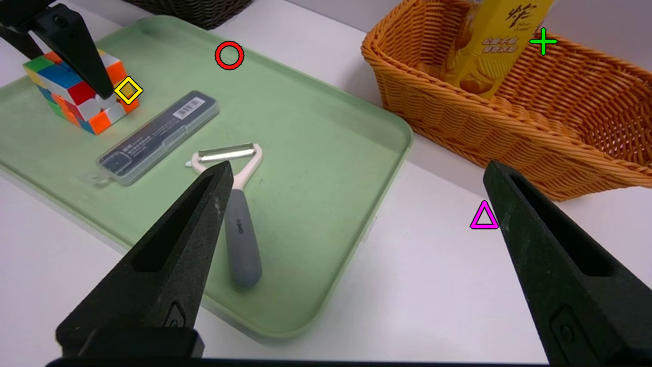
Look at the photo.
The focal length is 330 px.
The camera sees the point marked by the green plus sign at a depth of 0.381 m.
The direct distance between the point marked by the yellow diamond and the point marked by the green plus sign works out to 0.459 m.
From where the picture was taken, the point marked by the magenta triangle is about 0.324 m away.
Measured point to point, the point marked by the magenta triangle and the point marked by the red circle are 0.354 m apart.
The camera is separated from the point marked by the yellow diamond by 0.324 m.
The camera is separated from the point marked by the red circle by 0.420 m.
